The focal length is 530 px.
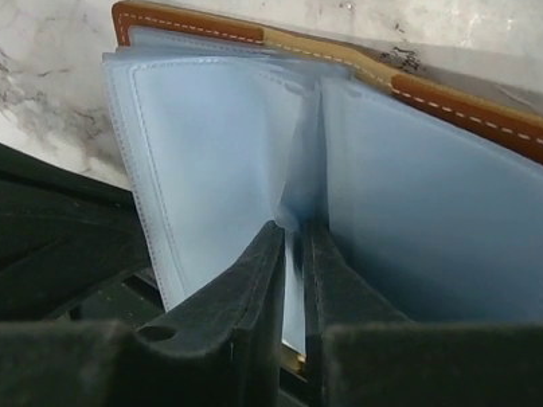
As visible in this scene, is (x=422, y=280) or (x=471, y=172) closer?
(x=471, y=172)

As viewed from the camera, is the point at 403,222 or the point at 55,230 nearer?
the point at 403,222

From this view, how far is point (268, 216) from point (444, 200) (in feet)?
0.182

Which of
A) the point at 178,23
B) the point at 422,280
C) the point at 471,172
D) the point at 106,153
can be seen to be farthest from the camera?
the point at 106,153

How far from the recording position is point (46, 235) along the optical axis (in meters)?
0.156

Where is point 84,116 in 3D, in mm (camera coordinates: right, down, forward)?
(-75, -35, 216)

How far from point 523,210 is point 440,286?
0.095 ft

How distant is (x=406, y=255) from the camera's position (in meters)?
0.115

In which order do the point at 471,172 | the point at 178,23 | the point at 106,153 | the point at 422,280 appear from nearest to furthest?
the point at 471,172
the point at 422,280
the point at 178,23
the point at 106,153

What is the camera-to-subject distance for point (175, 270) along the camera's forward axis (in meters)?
0.171

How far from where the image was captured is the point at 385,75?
10.7cm

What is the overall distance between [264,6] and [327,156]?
0.135 ft

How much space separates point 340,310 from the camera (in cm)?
8.3

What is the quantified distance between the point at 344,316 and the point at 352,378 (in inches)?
1.89

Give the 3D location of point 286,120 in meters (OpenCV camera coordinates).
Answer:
(0.004, -0.019, 0.122)

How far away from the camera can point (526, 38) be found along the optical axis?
0.296ft

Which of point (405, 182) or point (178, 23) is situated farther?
point (178, 23)

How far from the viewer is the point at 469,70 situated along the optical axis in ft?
0.330

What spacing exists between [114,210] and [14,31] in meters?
0.110

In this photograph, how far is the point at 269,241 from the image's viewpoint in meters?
0.125

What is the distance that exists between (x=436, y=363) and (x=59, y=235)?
144 millimetres

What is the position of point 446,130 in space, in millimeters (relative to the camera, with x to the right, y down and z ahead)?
(32, -13, 95)

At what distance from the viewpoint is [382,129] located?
4.13 inches
